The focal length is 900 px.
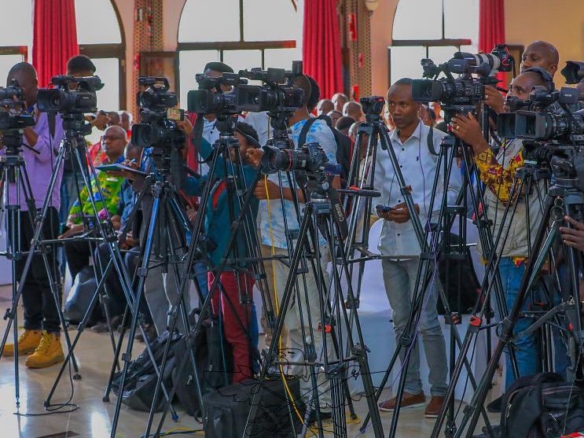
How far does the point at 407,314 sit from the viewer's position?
4055 millimetres

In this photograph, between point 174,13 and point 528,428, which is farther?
point 174,13

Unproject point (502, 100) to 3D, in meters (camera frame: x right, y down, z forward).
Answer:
(0.85, -0.48, 3.62)

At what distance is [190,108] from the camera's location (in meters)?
3.54

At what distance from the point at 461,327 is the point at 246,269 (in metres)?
1.23

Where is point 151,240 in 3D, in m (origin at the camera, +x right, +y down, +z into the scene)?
(-0.60, 0.09, 3.84)

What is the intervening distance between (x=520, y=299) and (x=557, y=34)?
11986 millimetres

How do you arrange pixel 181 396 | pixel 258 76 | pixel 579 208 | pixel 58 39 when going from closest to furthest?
pixel 579 208
pixel 258 76
pixel 181 396
pixel 58 39

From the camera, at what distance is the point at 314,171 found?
3067 millimetres

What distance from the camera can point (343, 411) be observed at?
3.05 m

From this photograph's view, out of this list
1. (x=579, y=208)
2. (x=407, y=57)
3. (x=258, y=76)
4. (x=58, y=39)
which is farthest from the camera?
(x=407, y=57)

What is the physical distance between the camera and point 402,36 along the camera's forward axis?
13515 mm

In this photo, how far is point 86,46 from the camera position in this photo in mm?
11858

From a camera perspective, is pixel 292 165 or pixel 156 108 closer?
pixel 292 165

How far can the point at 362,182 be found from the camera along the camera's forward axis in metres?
3.93

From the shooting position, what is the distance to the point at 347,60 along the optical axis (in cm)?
1273

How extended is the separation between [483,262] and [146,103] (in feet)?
5.13

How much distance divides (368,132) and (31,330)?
8.34ft

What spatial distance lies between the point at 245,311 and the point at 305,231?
1031mm

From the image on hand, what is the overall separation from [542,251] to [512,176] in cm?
93

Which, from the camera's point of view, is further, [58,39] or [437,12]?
[437,12]

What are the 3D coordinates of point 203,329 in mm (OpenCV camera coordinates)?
(-404, 504, 4101)

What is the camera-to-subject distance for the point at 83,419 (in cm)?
405
